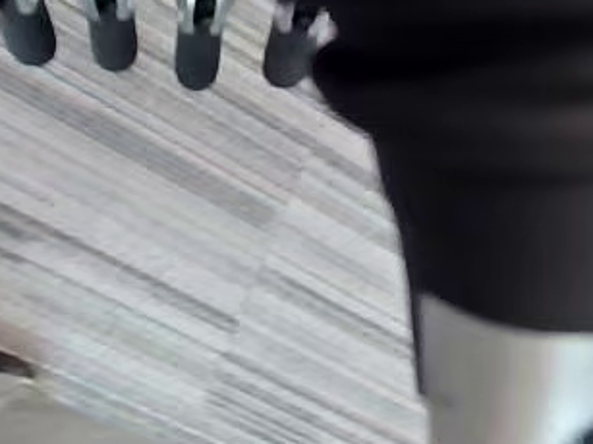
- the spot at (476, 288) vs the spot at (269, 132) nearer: the spot at (476, 288)
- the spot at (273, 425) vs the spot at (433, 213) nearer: the spot at (433, 213)
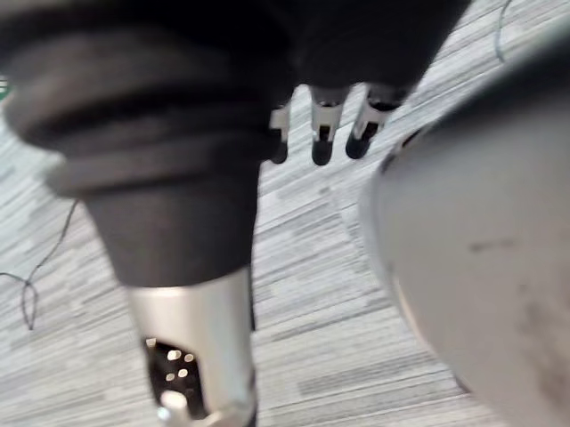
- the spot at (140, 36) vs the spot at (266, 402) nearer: the spot at (140, 36)
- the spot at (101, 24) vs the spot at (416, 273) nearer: the spot at (101, 24)
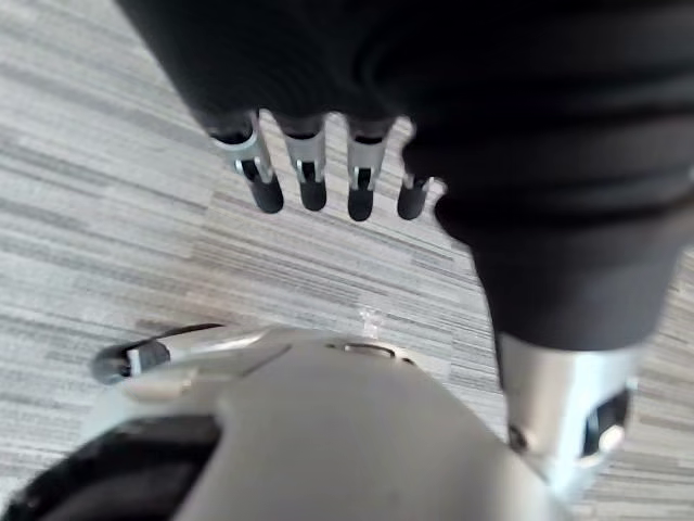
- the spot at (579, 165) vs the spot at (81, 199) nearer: the spot at (579, 165)
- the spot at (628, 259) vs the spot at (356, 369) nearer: the spot at (628, 259)
